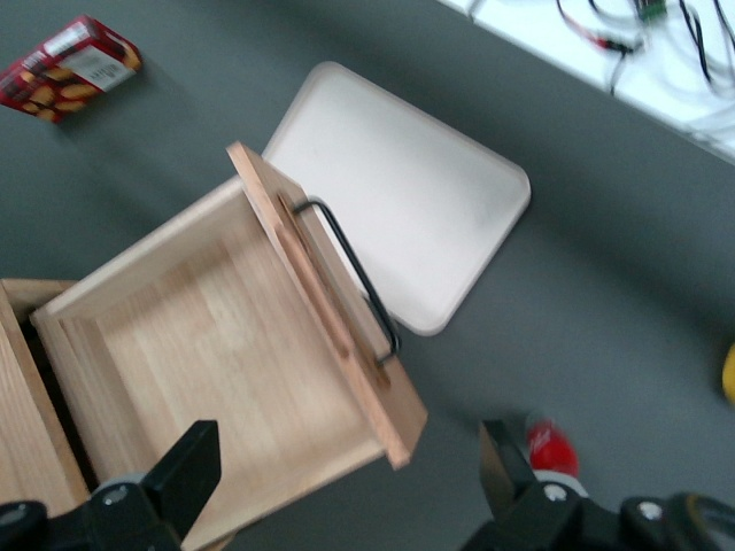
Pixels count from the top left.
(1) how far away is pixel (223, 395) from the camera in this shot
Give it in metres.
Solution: About 0.460 metres.
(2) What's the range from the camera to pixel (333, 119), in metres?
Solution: About 0.670 metres.
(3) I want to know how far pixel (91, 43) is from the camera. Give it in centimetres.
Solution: About 65.2 centimetres.
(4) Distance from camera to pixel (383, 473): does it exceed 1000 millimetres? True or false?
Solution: False.
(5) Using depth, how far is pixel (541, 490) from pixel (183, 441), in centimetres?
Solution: About 9.6 centimetres.
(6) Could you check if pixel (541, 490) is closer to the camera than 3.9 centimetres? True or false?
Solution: False.
